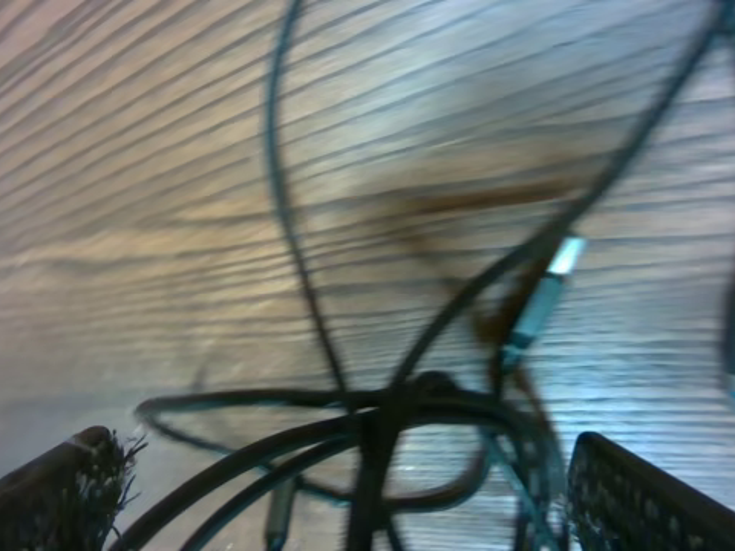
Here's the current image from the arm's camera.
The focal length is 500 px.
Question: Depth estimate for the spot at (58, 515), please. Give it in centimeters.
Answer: 7.1 cm.

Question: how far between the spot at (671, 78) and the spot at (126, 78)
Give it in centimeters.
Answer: 17.7 cm.

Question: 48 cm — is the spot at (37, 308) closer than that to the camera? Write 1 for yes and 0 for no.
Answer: 1

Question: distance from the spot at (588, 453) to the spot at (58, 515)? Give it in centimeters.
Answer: 8.6 cm.

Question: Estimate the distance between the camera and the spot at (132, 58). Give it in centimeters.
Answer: 17.6 cm.

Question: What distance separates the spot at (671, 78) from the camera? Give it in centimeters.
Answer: 13.3 cm.

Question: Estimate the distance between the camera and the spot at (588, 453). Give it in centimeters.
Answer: 8.8 cm.

